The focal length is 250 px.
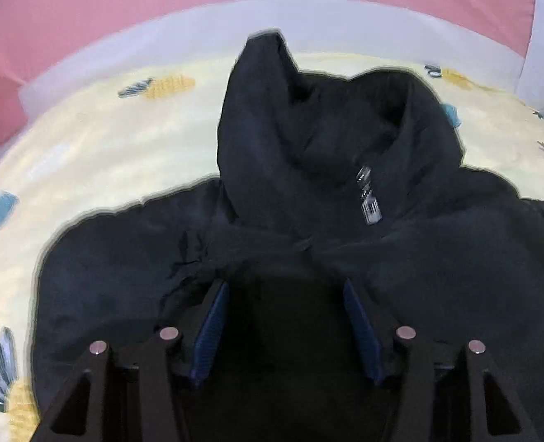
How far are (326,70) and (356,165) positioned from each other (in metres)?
0.378

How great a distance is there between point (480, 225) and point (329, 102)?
0.670 ft

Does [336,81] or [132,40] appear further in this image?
[132,40]

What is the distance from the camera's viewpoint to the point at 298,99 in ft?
0.850

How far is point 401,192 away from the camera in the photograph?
177mm

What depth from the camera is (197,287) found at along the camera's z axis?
109 mm

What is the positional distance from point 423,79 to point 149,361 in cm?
66.7

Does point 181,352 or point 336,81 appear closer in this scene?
point 181,352

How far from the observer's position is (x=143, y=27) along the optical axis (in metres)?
0.408

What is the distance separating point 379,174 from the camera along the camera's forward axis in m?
0.181

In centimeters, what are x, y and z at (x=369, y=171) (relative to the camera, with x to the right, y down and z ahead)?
(7.4, -3.7, 18.1)

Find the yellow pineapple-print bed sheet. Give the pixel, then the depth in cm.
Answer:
(102, 148), 31.2 cm

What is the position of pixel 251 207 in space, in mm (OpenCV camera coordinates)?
(-13, -9, 168)

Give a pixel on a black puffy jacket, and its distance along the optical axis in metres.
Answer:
[329, 148], 0.199 metres

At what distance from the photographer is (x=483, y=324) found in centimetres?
9.2

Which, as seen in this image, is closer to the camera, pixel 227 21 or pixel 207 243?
pixel 207 243

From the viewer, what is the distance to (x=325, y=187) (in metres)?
0.178

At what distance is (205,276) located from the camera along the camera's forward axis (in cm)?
11.3

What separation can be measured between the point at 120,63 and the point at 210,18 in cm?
25.5
